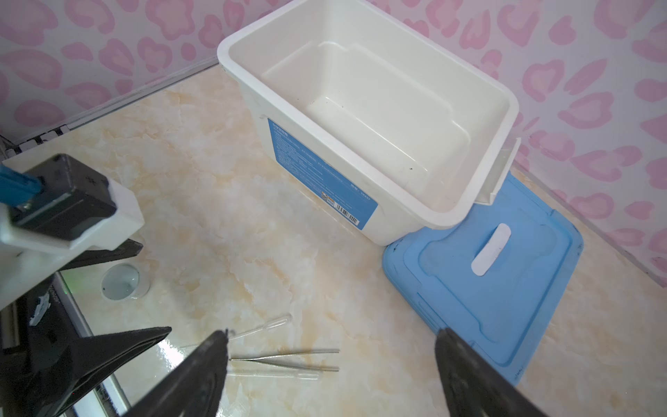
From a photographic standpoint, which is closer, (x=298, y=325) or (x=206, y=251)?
(x=298, y=325)

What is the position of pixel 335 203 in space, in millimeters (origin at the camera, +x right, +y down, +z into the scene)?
(6, -8, 361)

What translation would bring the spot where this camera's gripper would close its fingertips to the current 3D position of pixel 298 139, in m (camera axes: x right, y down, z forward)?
(-0.040, -0.132, 0.201)

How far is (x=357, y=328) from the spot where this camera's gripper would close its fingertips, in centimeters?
26.3

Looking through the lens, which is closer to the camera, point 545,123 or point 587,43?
point 587,43

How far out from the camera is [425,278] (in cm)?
35.9

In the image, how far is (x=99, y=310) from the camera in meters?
0.301

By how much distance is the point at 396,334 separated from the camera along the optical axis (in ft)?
1.099

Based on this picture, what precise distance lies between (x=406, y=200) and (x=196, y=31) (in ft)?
1.908

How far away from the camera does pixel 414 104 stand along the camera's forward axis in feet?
1.280

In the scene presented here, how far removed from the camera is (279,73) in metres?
0.359

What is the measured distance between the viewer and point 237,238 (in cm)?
35.9

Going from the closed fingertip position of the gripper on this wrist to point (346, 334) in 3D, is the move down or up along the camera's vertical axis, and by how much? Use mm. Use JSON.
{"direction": "down", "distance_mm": 114}

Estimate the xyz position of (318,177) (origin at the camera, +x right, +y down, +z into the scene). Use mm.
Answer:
(-19, -42, 337)

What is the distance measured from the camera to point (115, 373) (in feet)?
0.914

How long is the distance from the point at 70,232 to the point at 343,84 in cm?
43.4

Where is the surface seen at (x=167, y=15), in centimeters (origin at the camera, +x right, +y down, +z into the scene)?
(-32.0, -35.3, 45.6)

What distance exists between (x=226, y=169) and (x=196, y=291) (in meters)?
0.189

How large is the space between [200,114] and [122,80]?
7.70 inches

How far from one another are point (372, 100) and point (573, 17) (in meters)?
0.314

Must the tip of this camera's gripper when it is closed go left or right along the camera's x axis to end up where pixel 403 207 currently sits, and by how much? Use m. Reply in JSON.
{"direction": "right", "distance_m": 0.070}

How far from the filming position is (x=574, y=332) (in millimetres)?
369

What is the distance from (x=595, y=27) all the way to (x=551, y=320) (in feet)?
1.378

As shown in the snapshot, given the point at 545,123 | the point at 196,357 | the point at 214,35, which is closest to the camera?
the point at 196,357

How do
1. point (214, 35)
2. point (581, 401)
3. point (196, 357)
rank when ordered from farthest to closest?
point (214, 35), point (581, 401), point (196, 357)

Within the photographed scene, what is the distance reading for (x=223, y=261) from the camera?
343mm
